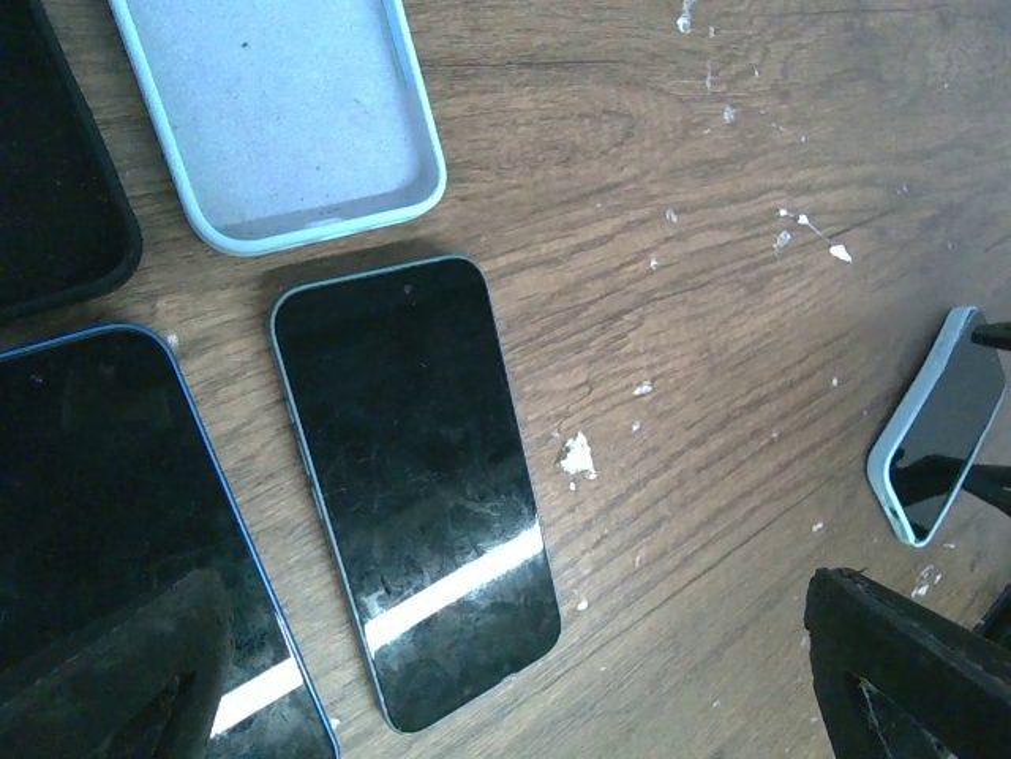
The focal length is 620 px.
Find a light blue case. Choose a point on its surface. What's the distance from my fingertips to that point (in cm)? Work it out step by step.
Where the fingertips would meet: pixel (515, 610), depth ≈ 9.5 cm
Light blue case: pixel (289, 109), depth ≈ 17.7 cm
Forward = object depth − fingertip depth = 17.7 − 9.5 = 8.2 cm
Right of the fingertips ≈ -6.5 cm
Down from the fingertips ≈ -11.4 cm
Total distance = √(forward² + right² + down²) = √(8.2² + (-6.5)² + (-11.4)²) = 15.5 cm
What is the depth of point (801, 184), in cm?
31.3
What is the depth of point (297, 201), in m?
0.179
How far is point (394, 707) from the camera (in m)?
0.194
